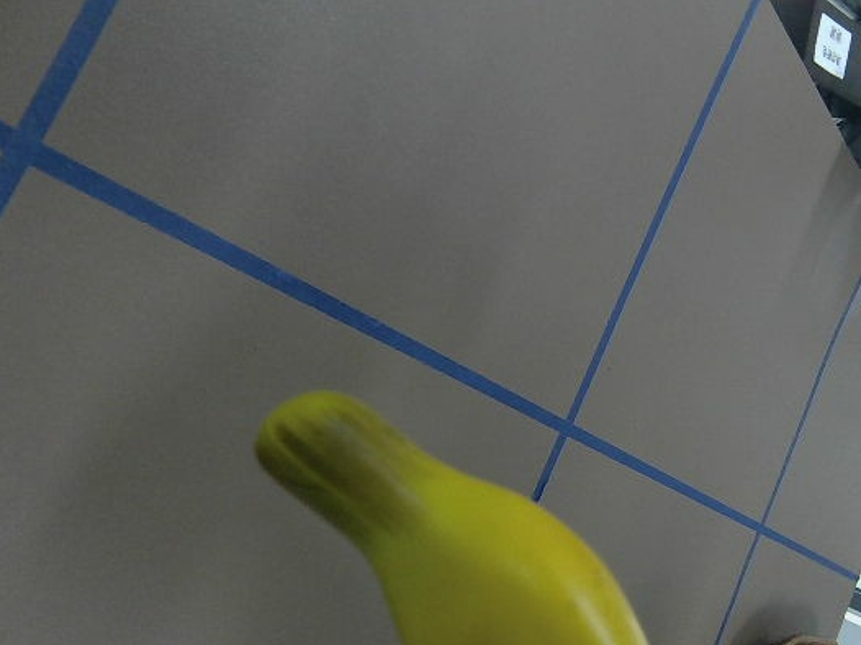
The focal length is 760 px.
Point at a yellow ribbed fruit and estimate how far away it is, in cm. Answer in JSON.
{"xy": [511, 614], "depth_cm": 11.0}
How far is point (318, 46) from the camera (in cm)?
37.4
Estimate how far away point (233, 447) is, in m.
0.387
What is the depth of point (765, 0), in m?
0.638
